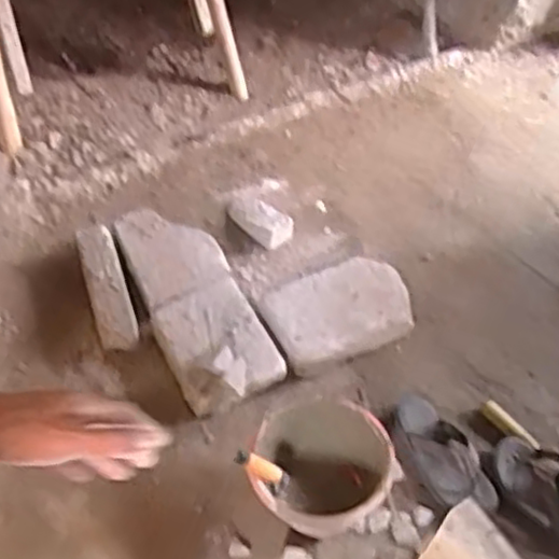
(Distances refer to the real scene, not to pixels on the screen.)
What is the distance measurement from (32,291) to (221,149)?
69.2cm

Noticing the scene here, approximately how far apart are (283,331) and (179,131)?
36.98 inches

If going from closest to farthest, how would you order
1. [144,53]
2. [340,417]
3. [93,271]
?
[340,417] → [93,271] → [144,53]

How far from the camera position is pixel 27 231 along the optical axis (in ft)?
6.174

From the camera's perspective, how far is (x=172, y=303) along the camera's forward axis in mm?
1718

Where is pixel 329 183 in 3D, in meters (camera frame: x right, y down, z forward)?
(0.135, -0.262, 2.054)

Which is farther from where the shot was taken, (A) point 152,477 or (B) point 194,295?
(B) point 194,295

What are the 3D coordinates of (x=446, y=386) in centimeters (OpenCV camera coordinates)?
(36.2, 23.2, 162.9)

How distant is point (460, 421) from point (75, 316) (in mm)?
870

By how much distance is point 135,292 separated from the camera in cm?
170.7

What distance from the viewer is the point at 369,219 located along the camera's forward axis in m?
1.957

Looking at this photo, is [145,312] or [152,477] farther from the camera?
[145,312]

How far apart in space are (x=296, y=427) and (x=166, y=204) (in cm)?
83.6

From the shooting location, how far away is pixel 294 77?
256.6 centimetres

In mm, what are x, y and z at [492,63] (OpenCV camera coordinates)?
(709, -720, 2523)

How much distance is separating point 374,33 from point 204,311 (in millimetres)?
1476

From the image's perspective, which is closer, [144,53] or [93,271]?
[93,271]

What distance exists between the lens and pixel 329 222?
195.4 centimetres

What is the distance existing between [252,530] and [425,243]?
88.3 centimetres

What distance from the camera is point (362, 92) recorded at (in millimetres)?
2354

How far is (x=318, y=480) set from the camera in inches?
56.14

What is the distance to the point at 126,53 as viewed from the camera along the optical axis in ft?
8.741

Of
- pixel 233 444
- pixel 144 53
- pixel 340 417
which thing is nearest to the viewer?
pixel 340 417
